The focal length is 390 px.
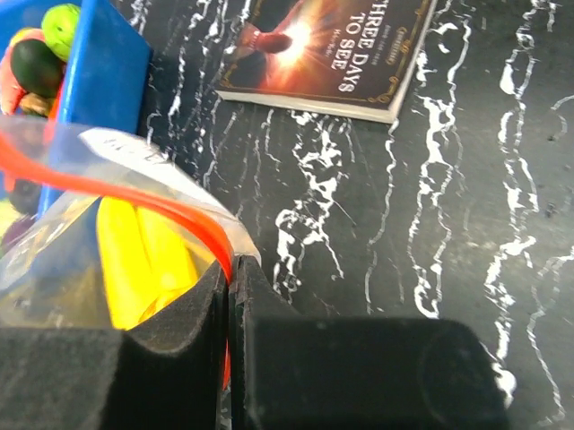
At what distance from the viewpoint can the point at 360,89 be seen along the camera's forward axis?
370 mm

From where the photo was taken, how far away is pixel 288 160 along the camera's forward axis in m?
0.41

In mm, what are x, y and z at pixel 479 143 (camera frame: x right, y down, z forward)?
(158, -59, 335)

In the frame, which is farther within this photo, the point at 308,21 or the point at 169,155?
the point at 169,155

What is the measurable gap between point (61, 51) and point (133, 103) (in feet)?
0.34

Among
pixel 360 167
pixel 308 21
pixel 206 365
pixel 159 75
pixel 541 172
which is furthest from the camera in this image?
pixel 159 75

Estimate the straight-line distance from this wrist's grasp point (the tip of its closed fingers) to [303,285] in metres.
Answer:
0.23

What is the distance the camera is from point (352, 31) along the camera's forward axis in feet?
1.30

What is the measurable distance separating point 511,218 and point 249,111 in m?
0.28

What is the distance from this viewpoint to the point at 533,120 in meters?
0.32

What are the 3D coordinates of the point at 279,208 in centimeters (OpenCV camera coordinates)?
(-0.9, -0.7, 40.1)

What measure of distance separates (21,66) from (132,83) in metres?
0.13

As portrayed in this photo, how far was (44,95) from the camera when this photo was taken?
478 mm

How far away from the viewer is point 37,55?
431 mm

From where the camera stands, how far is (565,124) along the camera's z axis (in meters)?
0.31

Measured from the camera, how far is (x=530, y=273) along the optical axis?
30.0 cm

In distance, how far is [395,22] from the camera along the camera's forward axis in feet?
1.25

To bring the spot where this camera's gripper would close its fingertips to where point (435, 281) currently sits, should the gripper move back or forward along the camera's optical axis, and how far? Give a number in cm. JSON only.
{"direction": "forward", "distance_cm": 17.8}

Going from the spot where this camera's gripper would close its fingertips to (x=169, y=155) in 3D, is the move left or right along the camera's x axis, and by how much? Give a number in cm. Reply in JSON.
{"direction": "left", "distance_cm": 12.9}

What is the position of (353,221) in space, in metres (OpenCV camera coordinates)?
(0.060, 0.006, 0.365)

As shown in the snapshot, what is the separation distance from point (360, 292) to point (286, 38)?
28.2 centimetres

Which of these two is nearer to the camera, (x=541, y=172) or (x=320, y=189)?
(x=541, y=172)

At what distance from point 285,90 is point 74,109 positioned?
23.1 centimetres

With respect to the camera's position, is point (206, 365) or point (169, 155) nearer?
point (206, 365)

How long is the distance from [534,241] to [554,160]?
6.3cm

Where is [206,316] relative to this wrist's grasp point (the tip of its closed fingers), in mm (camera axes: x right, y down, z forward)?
(3, 5, -61)

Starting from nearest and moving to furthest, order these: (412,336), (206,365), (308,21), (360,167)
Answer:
(412,336)
(206,365)
(360,167)
(308,21)
